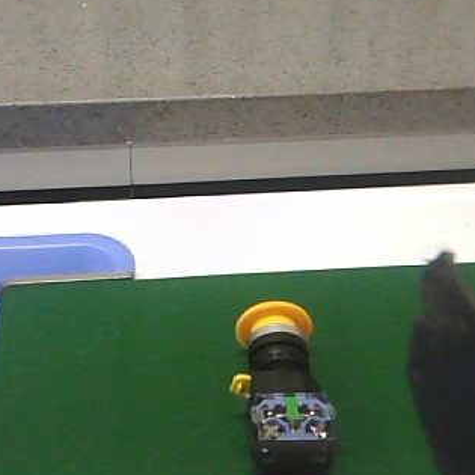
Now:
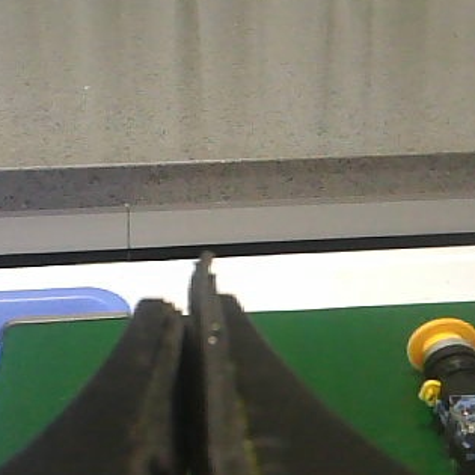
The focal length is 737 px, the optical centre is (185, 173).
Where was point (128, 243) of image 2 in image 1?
[131, 180]
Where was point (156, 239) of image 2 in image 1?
[160, 175]
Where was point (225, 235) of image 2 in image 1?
[234, 172]
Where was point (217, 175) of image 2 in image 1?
[227, 111]
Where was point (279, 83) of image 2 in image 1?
out of view
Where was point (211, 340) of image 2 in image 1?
on the gripper
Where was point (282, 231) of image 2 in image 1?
[294, 167]
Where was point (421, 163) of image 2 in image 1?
[446, 98]
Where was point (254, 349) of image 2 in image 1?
on the gripper
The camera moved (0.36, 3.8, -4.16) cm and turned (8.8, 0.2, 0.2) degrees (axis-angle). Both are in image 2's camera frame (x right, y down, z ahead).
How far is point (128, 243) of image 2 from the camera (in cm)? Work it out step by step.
Same point in image 1: (131, 180)
Lens distortion: small
Without the rotation = (131, 180) rotated by (-8.8, -0.2, -0.2) degrees = (128, 294)
Disparity in y = 294 - 243 = 51 px
Pixels from centre = 294 - 173 = 121 px
Depth = (focal length * move down - pixels from centre * move ahead) / disparity = (737 * 3.8 - 121 * (-4.16)) / 51 = (2800.6 - (-503.36)) / 51 = 3303.96 / 51 = 64.8 cm
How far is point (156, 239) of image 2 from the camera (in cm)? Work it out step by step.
Same point in image 1: (160, 175)
Lens distortion: small
Without the rotation = (160, 175) rotated by (-8.8, -0.2, -0.2) degrees = (157, 289)
Disparity in y = 289 - 239 = 50 px
Pixels from centre = 289 - 173 = 116 px
Depth = (focal length * move down - pixels from centre * move ahead) / disparity = (737 * 3.8 - 116 * (-4.16)) / 50 = (2800.6 - (-482.56)) / 50 = 3283.16 / 50 = 65.7 cm
